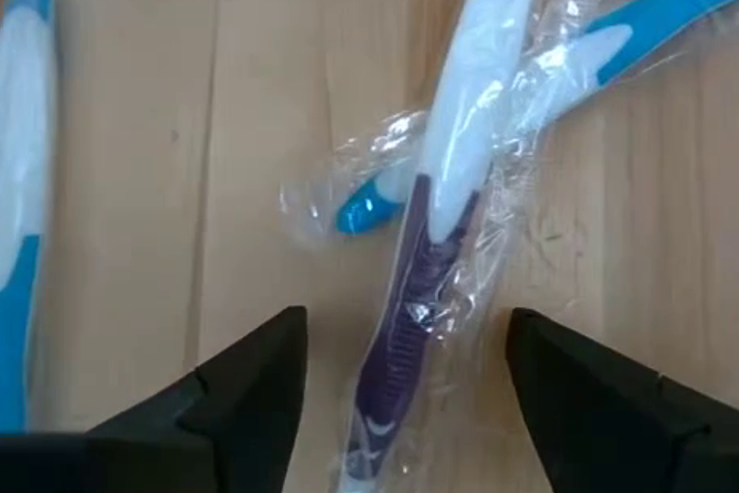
### Estimate the left/right move needed to align the gripper with the purple-and-white toothbrush at (421, 255). Measure in centimetres.
right by 0.1

### Is the purple-and-white toothbrush at (421, 255) higher or lower than the gripper's aim point in the wrist camera, and by what distance in centimetres?
up by 1.8

### What is the distance between the camera and the purple-and-white toothbrush at (421, 255) in centimetres? Number only.
10.1

